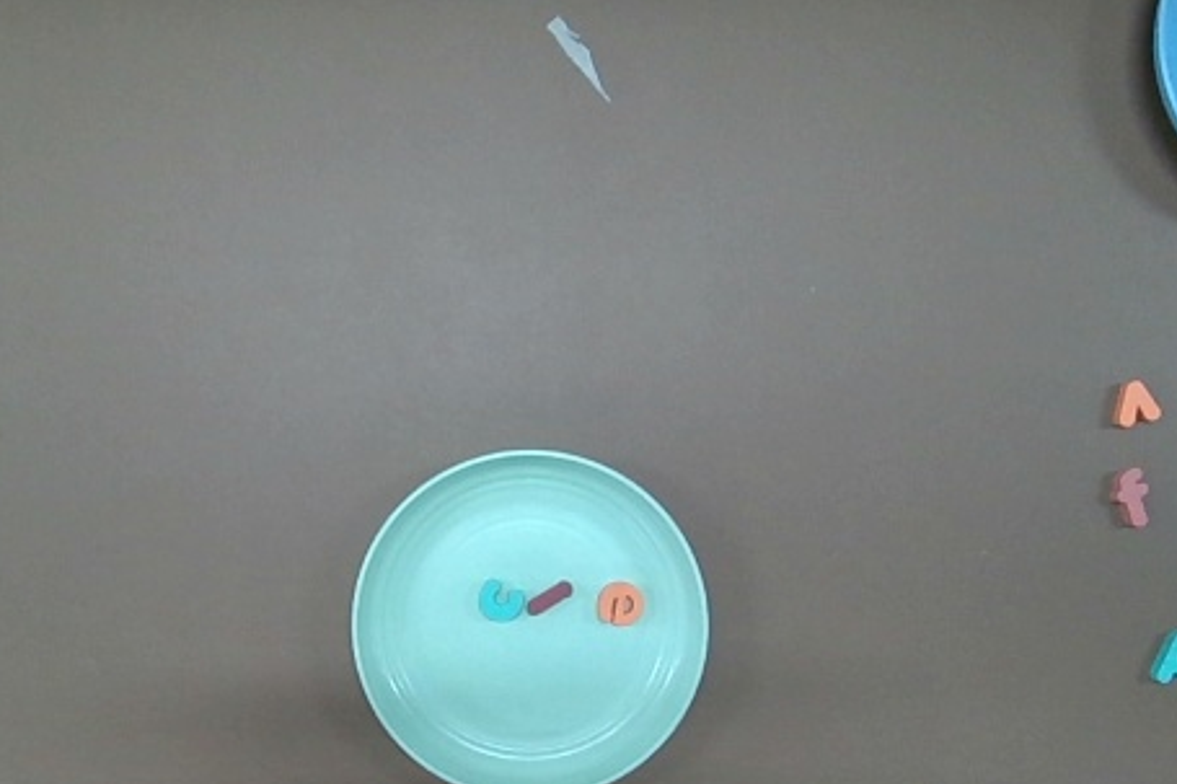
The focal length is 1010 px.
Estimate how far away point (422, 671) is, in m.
0.58
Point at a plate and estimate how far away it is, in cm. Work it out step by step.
Position in the image: (518, 699)
Edge pixels: (353, 626), (707, 626)
Span in the image = 707 - 353 = 354 px
Real span ≈ 19.6 cm
Distance = focal length · real span / span in the image = 1010 · 19.6 / 354 = 55.9 cm
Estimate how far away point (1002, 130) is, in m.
0.55
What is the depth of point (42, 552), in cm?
58.6
